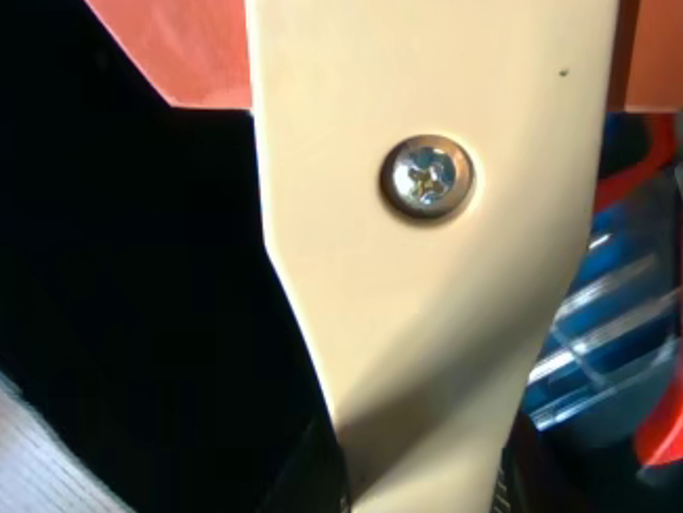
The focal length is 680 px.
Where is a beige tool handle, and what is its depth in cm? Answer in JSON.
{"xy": [429, 24], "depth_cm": 6.3}
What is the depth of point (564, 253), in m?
0.07
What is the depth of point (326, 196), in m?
0.07
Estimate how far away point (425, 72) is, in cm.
6.5
